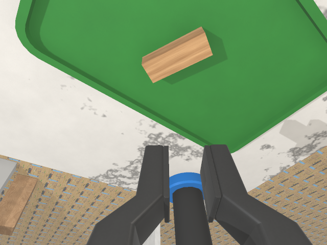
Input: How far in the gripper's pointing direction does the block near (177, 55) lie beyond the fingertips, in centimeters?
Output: 11.9 cm
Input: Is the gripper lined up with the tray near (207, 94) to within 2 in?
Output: no
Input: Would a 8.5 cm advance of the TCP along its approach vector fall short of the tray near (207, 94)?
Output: yes
